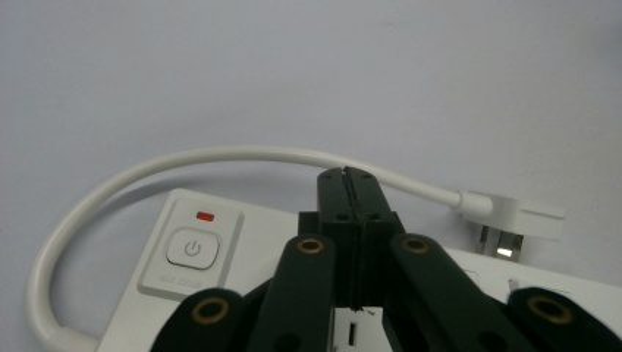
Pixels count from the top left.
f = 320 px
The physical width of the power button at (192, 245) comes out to 0.02m.
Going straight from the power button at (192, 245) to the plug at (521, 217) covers 0.14m.
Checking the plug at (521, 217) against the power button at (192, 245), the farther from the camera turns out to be the plug.
